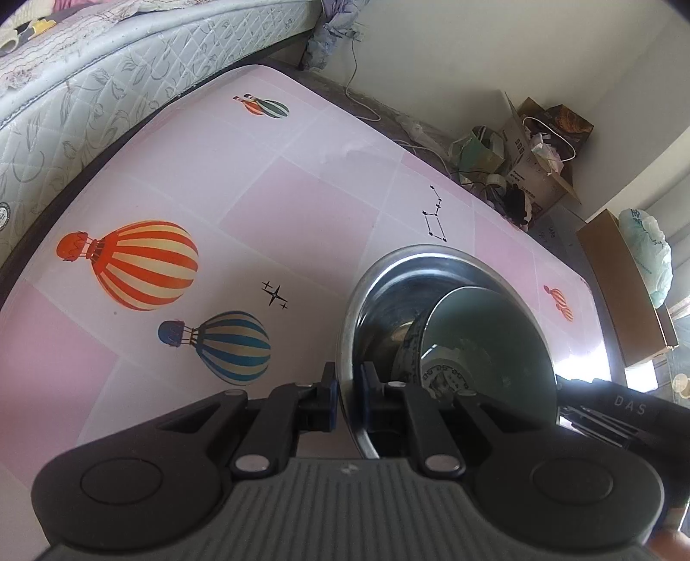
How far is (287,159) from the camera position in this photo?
0.253 m

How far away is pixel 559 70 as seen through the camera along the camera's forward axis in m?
0.997

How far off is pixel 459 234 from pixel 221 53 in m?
0.749

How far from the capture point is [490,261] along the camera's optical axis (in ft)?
1.006

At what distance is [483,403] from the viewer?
0.280 ft

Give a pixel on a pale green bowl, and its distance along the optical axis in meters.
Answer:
(487,340), 0.199 meters

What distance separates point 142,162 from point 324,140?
0.171 meters

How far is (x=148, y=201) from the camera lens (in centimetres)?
18.0

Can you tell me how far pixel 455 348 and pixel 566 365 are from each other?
7.57 inches

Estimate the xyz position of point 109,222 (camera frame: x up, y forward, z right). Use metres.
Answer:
(0.047, 0.160, -0.152)

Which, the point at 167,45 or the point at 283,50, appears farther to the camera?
the point at 283,50

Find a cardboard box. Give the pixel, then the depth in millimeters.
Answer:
[526,154], 1100 millimeters

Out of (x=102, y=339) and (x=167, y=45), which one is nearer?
(x=102, y=339)

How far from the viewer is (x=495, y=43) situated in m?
1.021

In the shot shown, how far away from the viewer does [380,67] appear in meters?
1.277

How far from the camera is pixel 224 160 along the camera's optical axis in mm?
223

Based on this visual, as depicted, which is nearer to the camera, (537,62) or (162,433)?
(162,433)

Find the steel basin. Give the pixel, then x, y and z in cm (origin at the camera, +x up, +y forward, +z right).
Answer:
(379,293), at (0.1, 17.6, 1.7)

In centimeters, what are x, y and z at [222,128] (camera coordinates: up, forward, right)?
(14.4, 23.6, -10.8)

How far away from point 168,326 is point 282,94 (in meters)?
0.274
